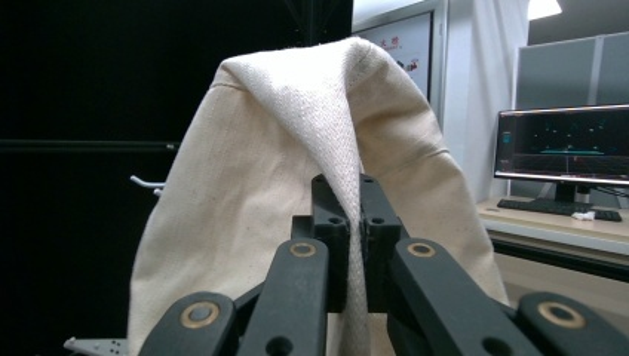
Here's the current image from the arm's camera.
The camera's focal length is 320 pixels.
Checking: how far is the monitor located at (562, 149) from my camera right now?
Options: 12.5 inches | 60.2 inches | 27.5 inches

60.2 inches

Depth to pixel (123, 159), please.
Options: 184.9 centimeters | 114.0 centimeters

114.0 centimeters

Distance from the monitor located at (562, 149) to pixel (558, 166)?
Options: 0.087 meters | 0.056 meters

0.087 meters

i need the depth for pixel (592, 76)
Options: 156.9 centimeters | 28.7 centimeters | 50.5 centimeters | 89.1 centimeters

156.9 centimeters

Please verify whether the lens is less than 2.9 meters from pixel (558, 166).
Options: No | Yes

Yes

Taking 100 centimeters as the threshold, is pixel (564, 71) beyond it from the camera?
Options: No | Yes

Yes

